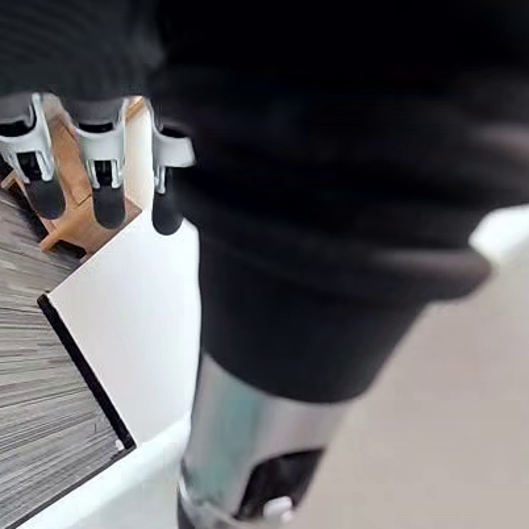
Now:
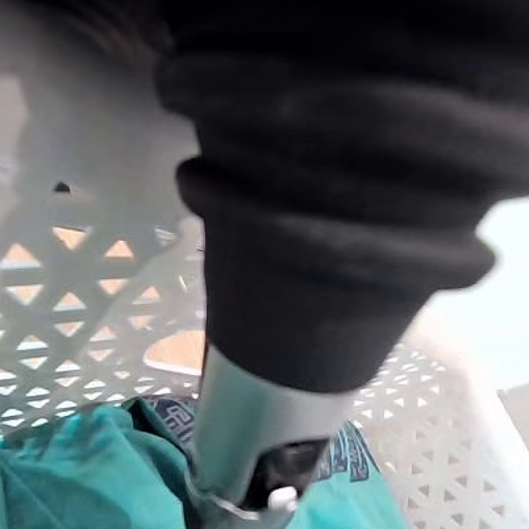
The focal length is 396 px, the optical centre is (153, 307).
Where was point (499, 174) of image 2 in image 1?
on the gripper
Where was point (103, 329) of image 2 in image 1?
out of view
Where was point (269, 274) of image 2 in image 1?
on the gripper
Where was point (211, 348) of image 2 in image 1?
on the gripper
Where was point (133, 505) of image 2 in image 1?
out of view
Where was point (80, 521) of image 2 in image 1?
out of view
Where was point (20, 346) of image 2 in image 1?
out of view
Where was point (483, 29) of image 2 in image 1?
on the gripper
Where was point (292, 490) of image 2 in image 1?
on the gripper
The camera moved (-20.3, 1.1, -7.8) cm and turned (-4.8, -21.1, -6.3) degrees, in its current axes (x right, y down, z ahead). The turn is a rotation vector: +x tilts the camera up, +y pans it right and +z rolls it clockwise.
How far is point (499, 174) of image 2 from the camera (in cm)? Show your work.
Same point in image 1: it moves with the camera, so can't triangulate
Depth by eye ~ 4.8 cm
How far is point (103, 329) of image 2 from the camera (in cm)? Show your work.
Same point in image 1: out of view, so can't triangulate
Depth by eye ~ 11.8 cm
